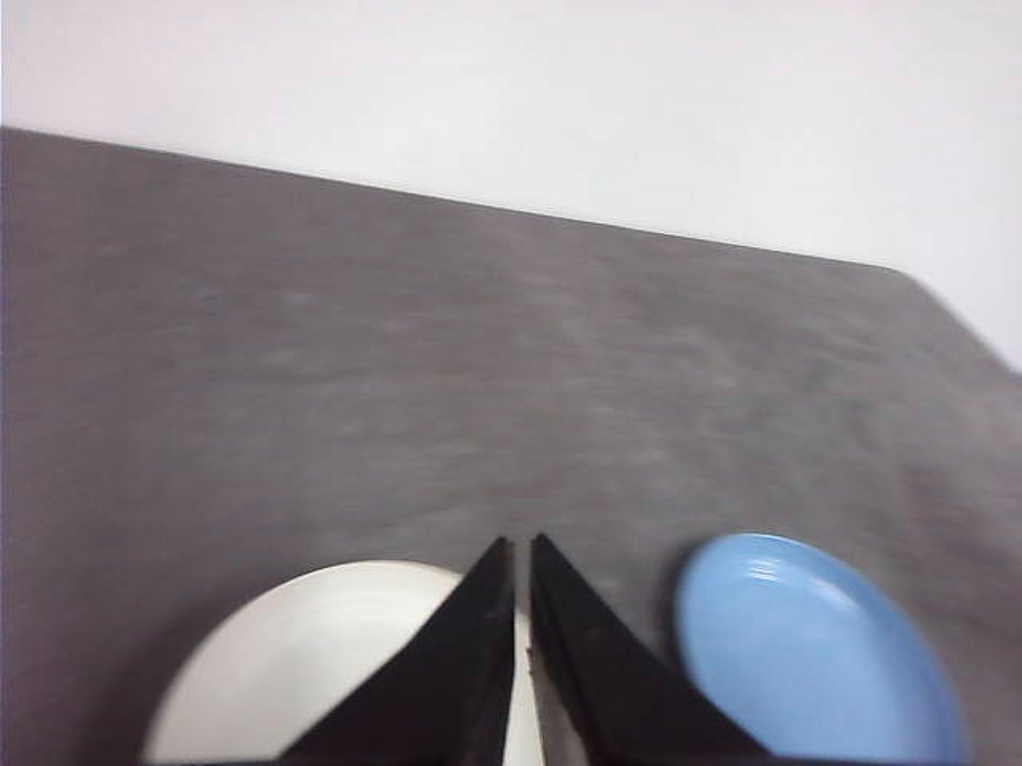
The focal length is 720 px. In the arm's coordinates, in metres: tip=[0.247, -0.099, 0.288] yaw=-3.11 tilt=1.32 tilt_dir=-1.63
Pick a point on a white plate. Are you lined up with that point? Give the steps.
White plate: at (321, 672)
Where the gripper would land if lowered straight down: below the image
Offset right in the image ≈ -0.023 m
Offset up in the image ≈ 0.137 m
Image right, in the arm's axes = (cos(yaw), sin(yaw)) = (cos(-3.11), sin(-3.11)) = (-1.000, -0.032)
Image up, in the arm's axes = (-sin(yaw), cos(yaw)) = (0.032, -1.000)
Move = offset right · image right + offset up · image up = -0.023 · (-1.000, -0.032) + 0.137 · (0.032, -1.000) = (0.027, -0.136) m
Goal = tip + move = (0.247, -0.099) + (0.027, -0.136) = (0.274, -0.235) m
Length of the move = √(0.027² + (-0.136)²) = 0.139 m
Lined up (within 0.02 m)? 0.139 ≥ 0.02, so no
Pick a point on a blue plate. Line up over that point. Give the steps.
Blue plate: at (815, 655)
Where the gripper would land if lowered straight down: below the image
Offset right in the image ≈ 0.294 m
Offset up in the image ≈ 0.209 m
Image right, in the arm's axes = (cos(yaw), sin(yaw)) = (cos(-3.11), sin(-3.11)) = (-1.000, -0.032)
Image up, in the arm's axes = (-sin(yaw), cos(yaw)) = (0.032, -1.000)
Move = offset right · image right + offset up · image up = 0.294 · (-1.000, -0.032) + 0.209 · (0.032, -1.000) = (-0.287, -0.218) m
Goal = tip + move = (0.247, -0.099) + (-0.287, -0.218) = (-0.040, -0.317) m
Length of the move = √((-0.287)² + (-0.218)²) = 0.360 m
Lined up to begin with (within 0.02 m)? 0.360 ≥ 0.02, so no
